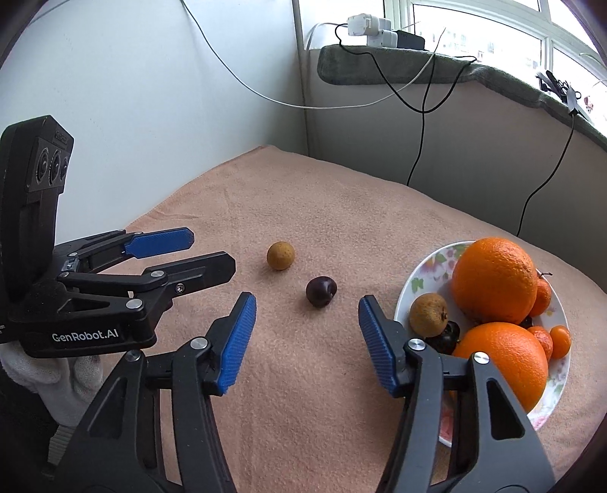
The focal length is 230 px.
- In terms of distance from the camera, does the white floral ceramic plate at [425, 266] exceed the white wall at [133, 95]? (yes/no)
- No
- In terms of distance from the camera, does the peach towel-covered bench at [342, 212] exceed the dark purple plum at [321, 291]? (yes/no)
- Yes
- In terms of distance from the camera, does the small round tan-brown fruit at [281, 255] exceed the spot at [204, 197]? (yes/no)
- No
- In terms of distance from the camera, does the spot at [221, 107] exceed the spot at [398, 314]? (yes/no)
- Yes
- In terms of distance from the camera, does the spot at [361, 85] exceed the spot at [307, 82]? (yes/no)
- No
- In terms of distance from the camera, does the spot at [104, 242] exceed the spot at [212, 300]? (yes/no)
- No
